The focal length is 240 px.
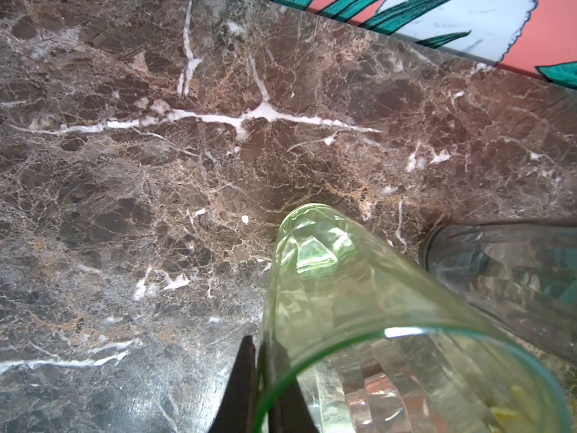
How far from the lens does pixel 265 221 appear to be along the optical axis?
0.20m

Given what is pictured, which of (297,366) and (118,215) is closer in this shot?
(297,366)

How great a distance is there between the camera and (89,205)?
17.2cm

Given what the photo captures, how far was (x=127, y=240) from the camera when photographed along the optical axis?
0.589 ft

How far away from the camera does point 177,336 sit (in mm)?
191

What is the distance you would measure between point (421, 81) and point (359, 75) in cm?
5.8

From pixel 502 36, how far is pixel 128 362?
0.41 meters

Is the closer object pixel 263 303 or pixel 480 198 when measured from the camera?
pixel 263 303

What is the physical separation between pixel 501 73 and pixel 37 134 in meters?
0.40

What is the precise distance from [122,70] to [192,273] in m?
0.16

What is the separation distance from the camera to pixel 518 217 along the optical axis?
0.840 ft

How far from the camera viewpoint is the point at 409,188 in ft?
0.76

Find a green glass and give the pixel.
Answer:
[352,300]

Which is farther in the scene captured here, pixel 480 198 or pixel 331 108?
pixel 480 198

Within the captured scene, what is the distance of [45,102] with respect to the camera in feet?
0.53

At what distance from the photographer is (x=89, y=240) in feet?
0.57

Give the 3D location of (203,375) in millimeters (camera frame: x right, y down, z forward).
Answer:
(-71, 122, 197)

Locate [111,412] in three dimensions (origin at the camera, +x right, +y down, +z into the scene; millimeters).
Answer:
(-141, 146, 182)
